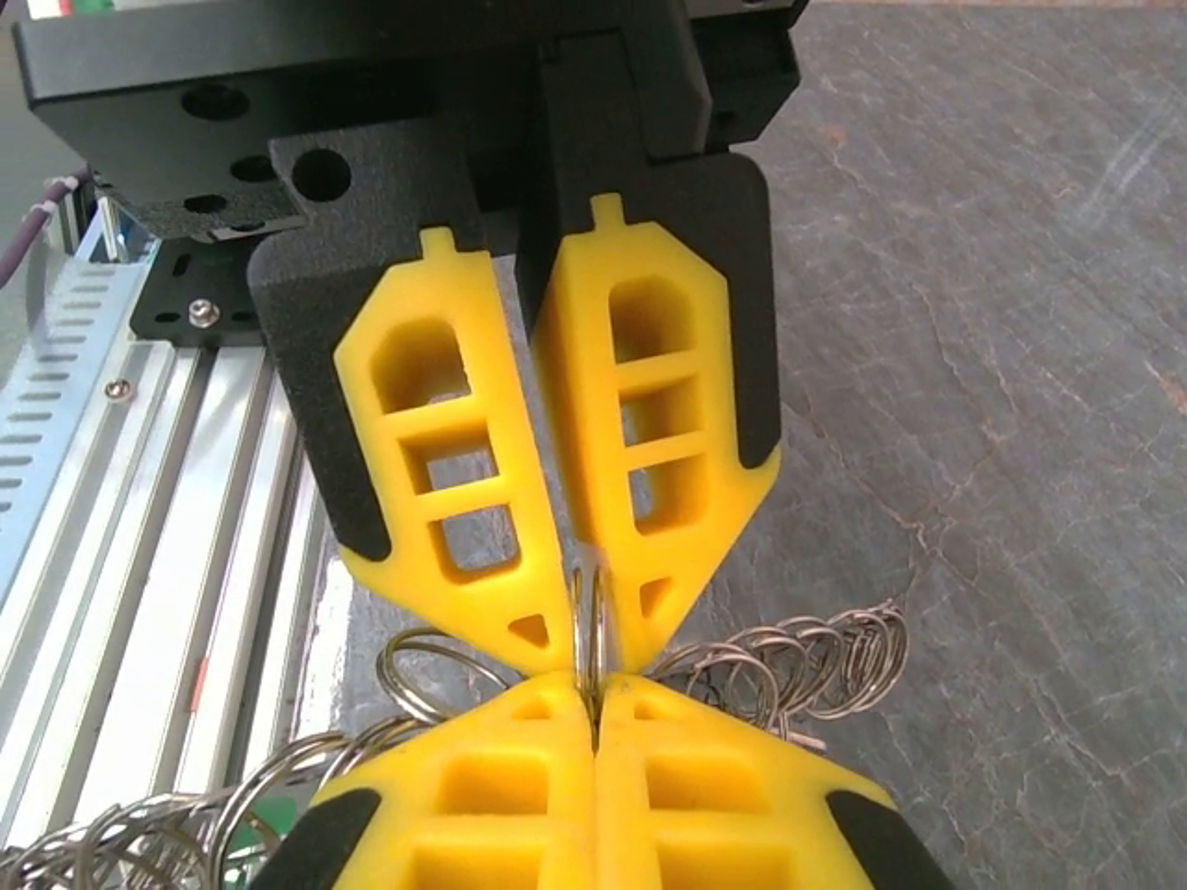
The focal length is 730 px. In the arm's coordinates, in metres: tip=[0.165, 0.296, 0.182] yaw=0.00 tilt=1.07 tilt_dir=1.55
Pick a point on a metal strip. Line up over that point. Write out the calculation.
Metal strip: pixel (141, 737)
Spot straight below the gripper: (577, 851)
Offset right in the picture ≈ -0.149 m
Offset up in the picture ≈ 0.032 m
Picture right, in the arm's axes = (cos(yaw), sin(yaw)) = (cos(0.00), sin(0.00)) = (1.000, 0.000)
Picture up, in the arm's axes = (-sin(yaw), cos(yaw)) = (0.000, 1.000)
Move = offset right × picture right + offset up × picture up = -0.149 × (1.000, 0.000) + 0.032 × (0.000, 1.000) = (-0.149, 0.032) m
Target = tip + move = (0.165, 0.296) + (-0.149, 0.032) = (0.016, 0.328) m
Distance to move = √((-0.149)² + 0.032²) = 0.152 m
Lined up to begin with (within 0.02 m)? 0.152 ≥ 0.02, so no
